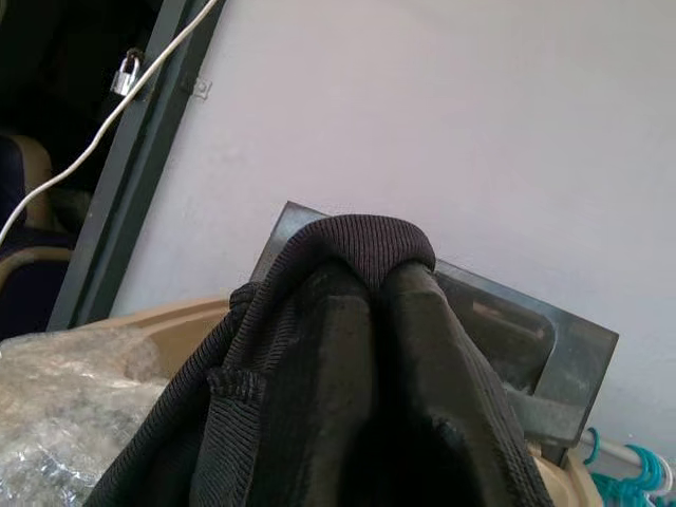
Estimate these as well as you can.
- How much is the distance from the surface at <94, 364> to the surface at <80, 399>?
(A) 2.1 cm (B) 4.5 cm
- B
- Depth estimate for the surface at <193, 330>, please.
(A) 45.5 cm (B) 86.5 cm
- A
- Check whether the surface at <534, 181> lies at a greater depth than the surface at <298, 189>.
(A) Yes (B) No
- B
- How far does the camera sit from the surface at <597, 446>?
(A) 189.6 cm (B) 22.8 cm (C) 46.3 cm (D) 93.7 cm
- C
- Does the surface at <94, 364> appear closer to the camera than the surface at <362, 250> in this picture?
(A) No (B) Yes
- A
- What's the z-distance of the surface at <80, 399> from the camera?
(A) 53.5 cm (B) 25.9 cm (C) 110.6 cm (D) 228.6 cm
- B
